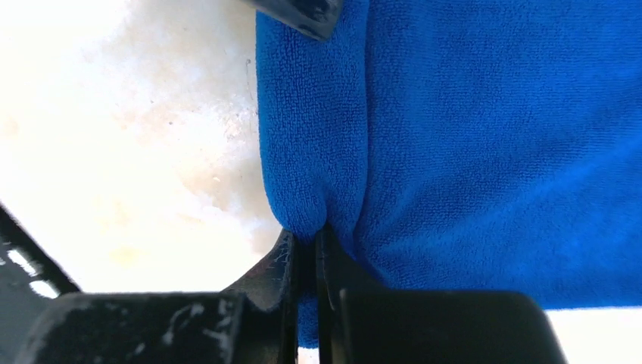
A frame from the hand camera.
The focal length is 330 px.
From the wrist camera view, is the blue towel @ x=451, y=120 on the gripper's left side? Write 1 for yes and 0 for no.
0
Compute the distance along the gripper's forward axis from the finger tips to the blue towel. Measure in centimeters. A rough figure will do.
Approximately 3 centimeters
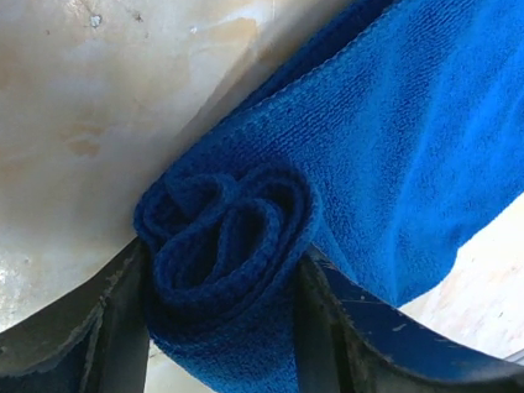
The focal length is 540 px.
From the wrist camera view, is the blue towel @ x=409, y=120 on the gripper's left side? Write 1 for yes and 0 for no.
0
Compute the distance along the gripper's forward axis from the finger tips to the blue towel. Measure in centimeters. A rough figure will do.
Approximately 4 centimeters
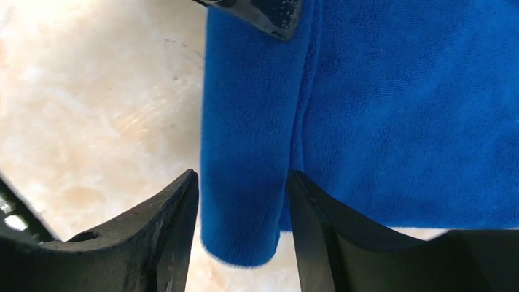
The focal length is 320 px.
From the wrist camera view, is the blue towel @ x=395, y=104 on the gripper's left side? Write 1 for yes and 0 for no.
0
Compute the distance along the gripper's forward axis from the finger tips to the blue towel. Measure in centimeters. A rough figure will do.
Approximately 5 centimeters
